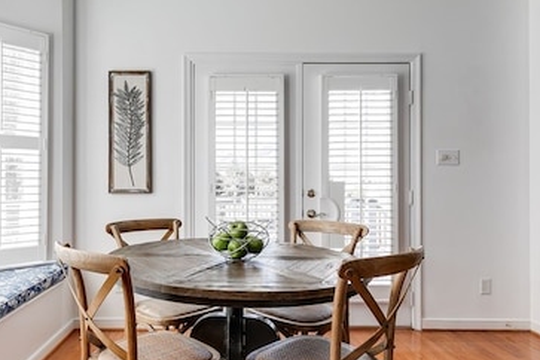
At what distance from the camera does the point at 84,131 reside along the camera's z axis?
129 inches

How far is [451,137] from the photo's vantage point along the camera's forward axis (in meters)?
3.64

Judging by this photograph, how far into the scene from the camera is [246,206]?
135 inches

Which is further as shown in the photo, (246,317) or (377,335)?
(246,317)

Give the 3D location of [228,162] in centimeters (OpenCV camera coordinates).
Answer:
(-32, -13, 341)

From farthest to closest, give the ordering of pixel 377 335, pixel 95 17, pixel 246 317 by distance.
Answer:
pixel 95 17
pixel 246 317
pixel 377 335

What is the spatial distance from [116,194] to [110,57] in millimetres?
1034

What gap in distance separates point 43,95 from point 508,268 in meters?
3.65

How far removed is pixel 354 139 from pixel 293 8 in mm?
1100

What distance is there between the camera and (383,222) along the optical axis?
3574 millimetres

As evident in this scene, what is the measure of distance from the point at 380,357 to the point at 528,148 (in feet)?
6.74

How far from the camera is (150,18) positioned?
3337 millimetres

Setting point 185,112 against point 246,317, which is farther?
point 185,112

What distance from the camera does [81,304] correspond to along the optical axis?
1.60 metres

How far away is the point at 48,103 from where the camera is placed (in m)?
3.02

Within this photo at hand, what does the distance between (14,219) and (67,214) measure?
0.40 m

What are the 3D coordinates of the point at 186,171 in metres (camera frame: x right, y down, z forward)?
(-0.64, -0.06, 3.38)

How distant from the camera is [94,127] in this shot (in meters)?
3.29

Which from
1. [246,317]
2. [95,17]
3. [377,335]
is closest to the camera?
[377,335]

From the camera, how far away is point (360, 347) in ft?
5.20

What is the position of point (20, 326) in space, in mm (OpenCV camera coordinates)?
(-1434, 840, 2481)

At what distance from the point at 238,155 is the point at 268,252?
4.34 feet

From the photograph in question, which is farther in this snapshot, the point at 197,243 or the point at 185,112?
the point at 185,112
